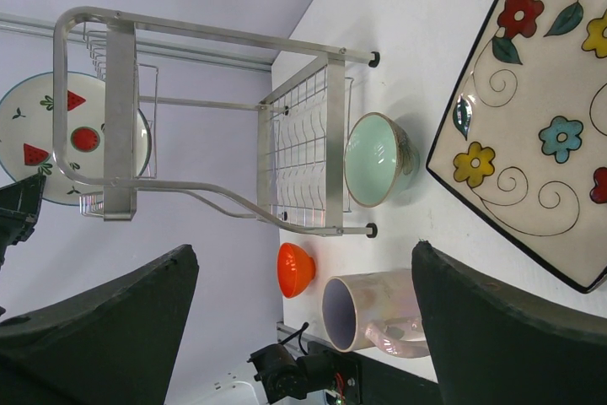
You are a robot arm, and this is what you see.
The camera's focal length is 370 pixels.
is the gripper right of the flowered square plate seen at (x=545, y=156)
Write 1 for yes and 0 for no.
0

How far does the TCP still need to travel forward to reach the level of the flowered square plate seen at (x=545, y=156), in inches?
~5.7 in

